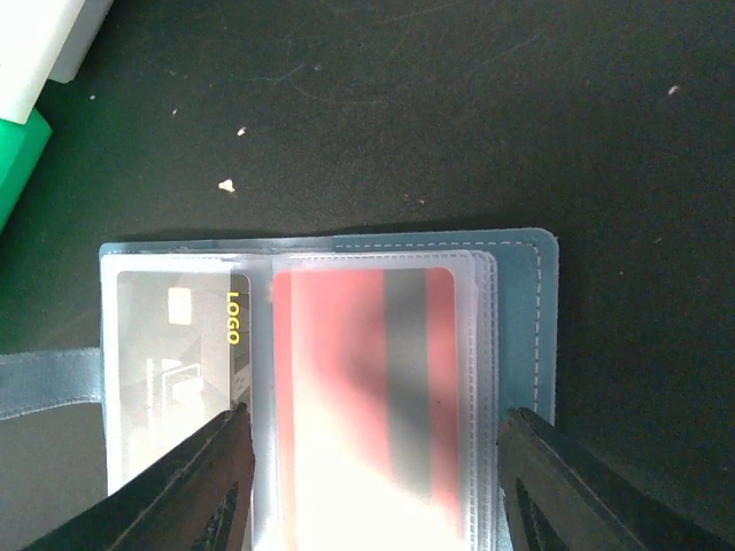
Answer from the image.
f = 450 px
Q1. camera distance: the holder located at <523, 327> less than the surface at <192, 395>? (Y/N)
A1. Y

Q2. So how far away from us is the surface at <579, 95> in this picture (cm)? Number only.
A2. 10.2

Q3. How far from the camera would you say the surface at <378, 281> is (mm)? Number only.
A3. 110

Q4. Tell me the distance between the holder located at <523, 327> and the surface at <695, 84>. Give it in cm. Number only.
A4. 6.2

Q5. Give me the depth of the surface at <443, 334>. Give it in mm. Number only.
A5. 102

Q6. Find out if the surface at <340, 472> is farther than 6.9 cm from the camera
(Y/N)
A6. Y

